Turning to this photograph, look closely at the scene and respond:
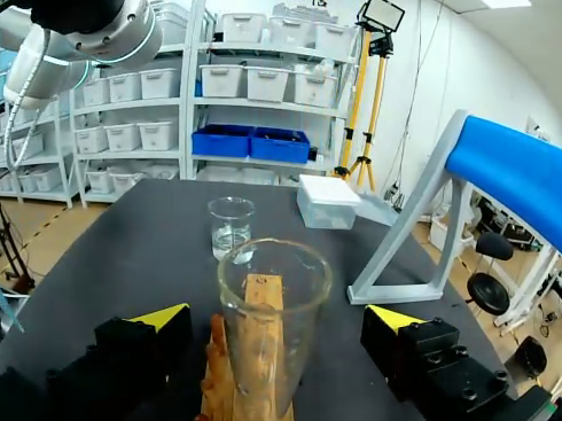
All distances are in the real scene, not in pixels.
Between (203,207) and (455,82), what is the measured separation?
296.7cm

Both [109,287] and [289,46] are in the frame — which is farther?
[289,46]

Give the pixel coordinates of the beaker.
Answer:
(232, 224)

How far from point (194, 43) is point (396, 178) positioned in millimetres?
2299

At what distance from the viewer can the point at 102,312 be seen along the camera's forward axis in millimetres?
223

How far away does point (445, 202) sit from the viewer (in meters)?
2.531

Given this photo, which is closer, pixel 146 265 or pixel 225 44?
pixel 146 265

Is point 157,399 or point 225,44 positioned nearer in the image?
point 157,399

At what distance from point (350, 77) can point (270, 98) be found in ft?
2.496

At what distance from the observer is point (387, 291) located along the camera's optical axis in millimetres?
306

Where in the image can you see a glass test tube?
[270,335]

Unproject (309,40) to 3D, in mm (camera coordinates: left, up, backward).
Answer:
(-214, 1297, -1506)

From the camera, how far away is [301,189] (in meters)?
0.520

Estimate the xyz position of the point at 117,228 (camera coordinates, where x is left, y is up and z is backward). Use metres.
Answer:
(0.311, -0.031, -0.385)

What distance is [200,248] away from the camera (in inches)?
14.70

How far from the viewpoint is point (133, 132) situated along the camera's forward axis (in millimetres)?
1609

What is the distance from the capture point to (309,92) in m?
1.494

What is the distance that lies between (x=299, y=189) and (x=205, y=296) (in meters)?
0.320

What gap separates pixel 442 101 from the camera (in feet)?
6.668

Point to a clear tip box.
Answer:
(328,201)
